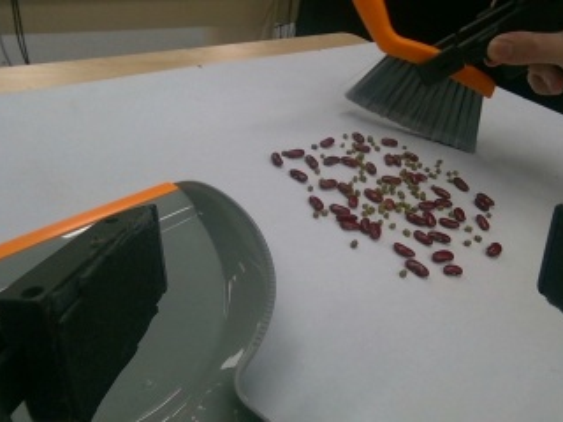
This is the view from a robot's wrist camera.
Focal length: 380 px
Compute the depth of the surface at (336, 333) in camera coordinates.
7.9 inches.

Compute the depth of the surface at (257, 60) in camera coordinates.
19.2 inches.

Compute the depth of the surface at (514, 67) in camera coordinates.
12.2 inches.

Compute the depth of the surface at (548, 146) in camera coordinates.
16.7 inches.

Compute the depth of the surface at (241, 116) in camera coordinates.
14.5 inches.

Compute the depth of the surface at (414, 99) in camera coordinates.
14.9 inches.

